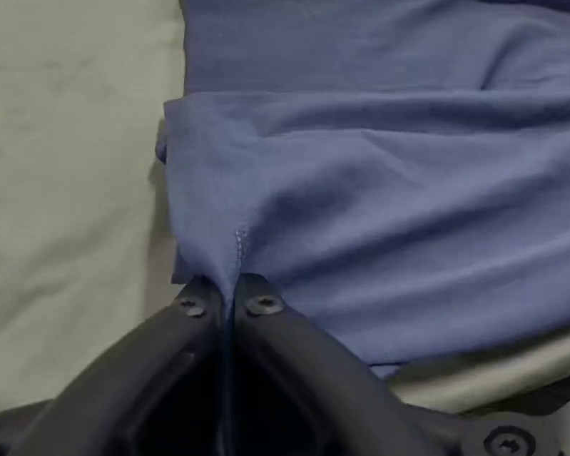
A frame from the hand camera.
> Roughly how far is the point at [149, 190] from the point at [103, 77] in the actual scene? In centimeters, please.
9.4 cm
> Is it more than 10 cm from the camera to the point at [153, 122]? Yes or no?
yes
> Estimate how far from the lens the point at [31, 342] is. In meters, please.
0.147 m
